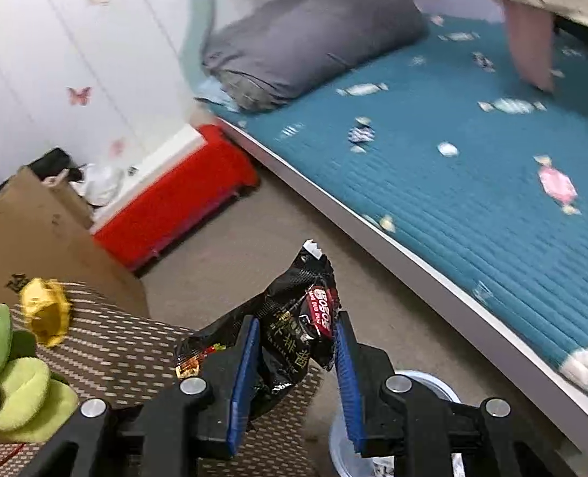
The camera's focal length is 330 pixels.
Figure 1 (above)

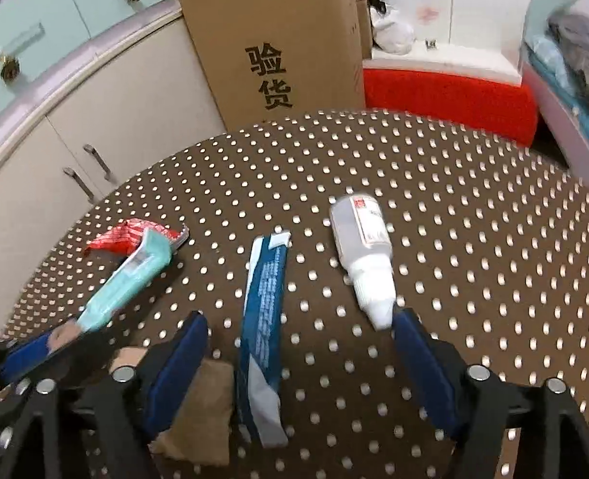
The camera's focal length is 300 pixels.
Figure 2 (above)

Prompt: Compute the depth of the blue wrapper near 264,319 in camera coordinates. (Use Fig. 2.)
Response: 12.7 centimetres or so.

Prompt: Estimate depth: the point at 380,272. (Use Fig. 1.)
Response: Around 103.1 centimetres.

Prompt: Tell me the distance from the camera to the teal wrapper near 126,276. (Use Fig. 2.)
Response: Estimated at 12.4 centimetres.

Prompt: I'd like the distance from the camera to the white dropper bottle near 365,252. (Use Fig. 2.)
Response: It's 12.1 centimetres away.

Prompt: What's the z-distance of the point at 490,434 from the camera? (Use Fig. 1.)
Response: 5.5 centimetres, roughly.

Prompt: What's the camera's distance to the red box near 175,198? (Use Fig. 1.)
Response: I'd say 143.3 centimetres.

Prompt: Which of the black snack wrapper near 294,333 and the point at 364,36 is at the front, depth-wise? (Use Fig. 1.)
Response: It's the black snack wrapper near 294,333.

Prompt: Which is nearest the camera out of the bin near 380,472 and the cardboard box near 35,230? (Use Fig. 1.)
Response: The bin is closer to the camera.

